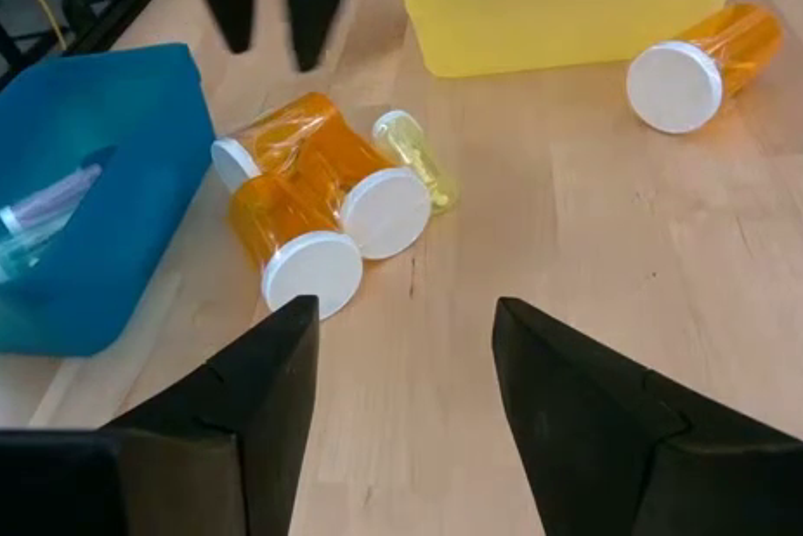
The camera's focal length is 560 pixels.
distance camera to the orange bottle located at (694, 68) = 26.0 centimeters
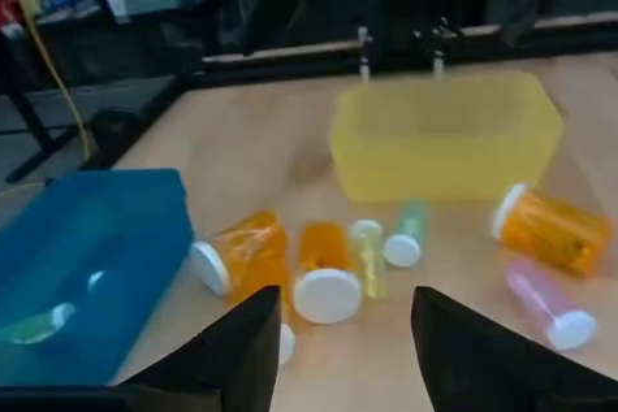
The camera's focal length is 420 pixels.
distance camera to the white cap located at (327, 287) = 27.4 centimeters
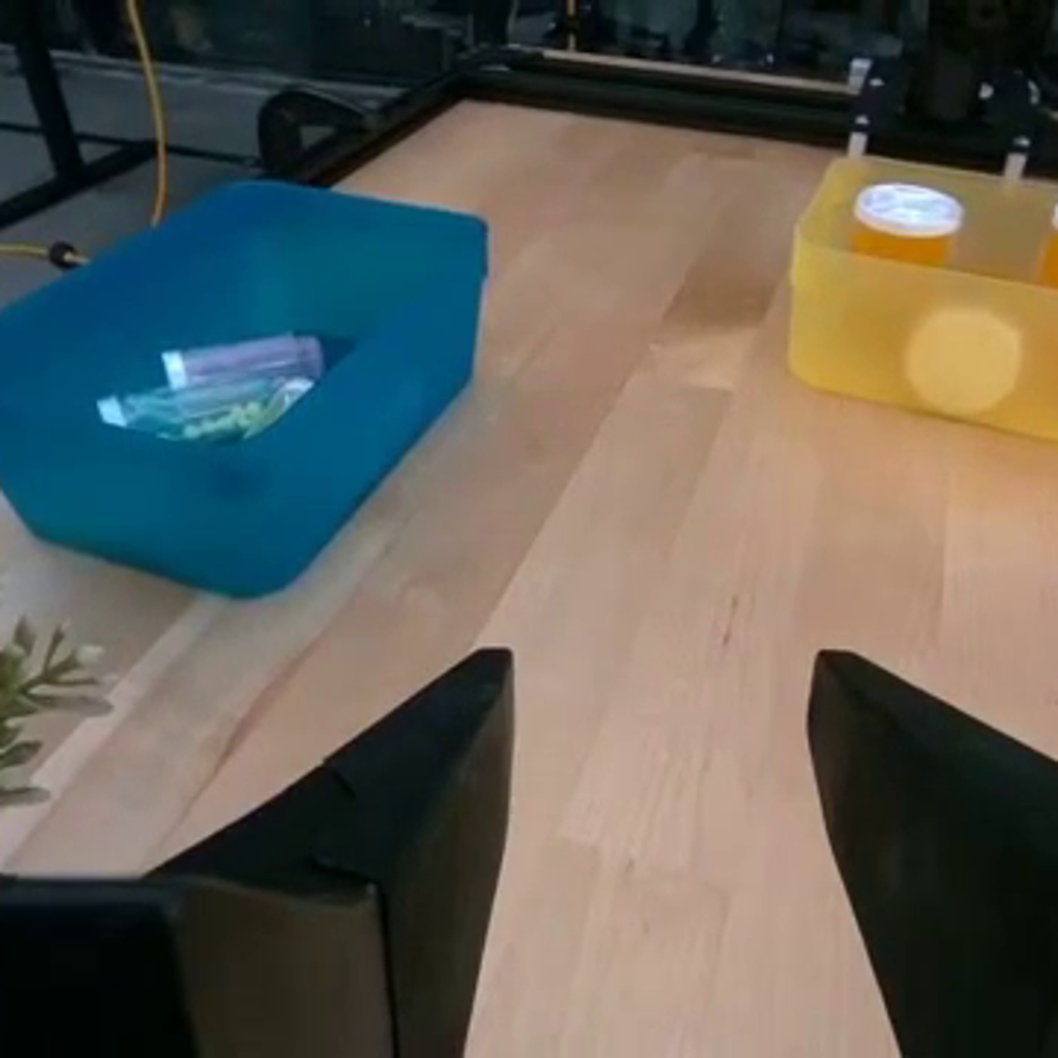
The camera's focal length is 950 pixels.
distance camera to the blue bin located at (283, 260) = 43.9 centimeters
